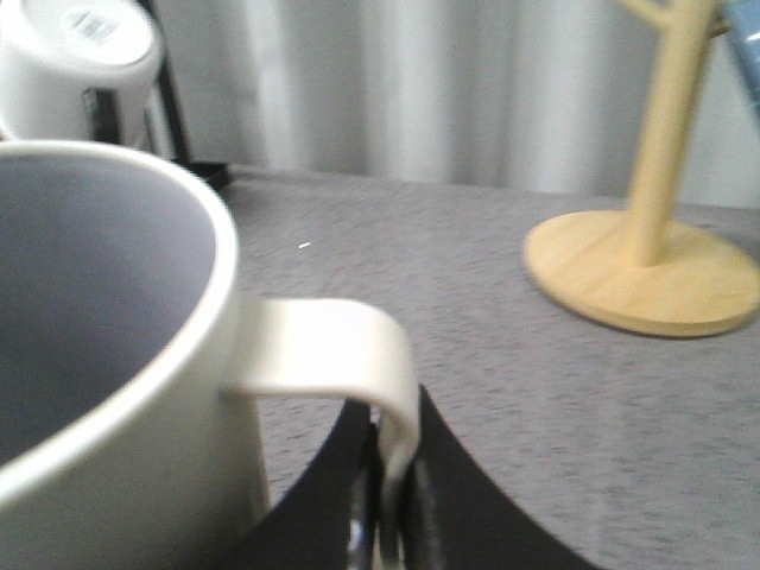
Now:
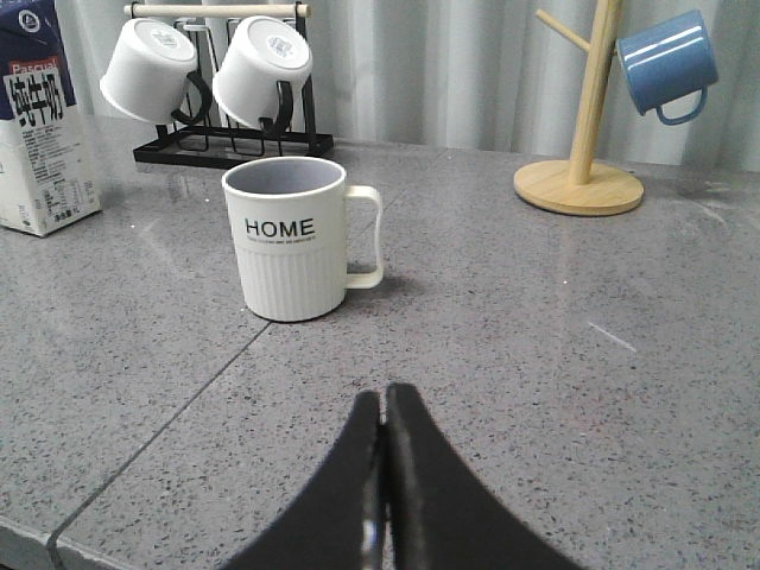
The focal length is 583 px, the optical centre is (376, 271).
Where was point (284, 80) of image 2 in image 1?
[102, 87]
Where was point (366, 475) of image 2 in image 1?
on the gripper
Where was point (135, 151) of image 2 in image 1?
out of view
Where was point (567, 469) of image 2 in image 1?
out of view
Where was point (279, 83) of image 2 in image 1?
[90, 94]
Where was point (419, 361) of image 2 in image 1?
out of view
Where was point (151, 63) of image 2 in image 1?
out of view
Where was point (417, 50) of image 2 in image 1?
[352, 30]
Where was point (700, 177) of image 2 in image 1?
out of view
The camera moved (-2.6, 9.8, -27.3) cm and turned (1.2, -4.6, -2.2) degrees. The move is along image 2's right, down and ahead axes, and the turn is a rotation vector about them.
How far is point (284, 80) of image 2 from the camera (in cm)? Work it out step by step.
In image 1: (102, 87)
Lens distortion: small
Corrected for the turn = (102, 87) rotated by (-1.2, 4.6, 2.2) degrees = (165, 97)
Shift in x = 165 - 284 = -119 px
Pixels from centre = 165 - 376 = -211 px
Depth = (focal length * move right - pixels from centre * move ahead) / shift = (583 * (-2.6) - (-211) * (-27.3)) / (-119) = (-1515.8 - 5760.3) / (-119) = -7276.1 / (-119) = 61.1 cm
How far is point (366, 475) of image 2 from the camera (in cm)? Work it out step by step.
In image 1: it moves with the camera, so can't triangulate
Depth by eye ≈ 8.1 cm
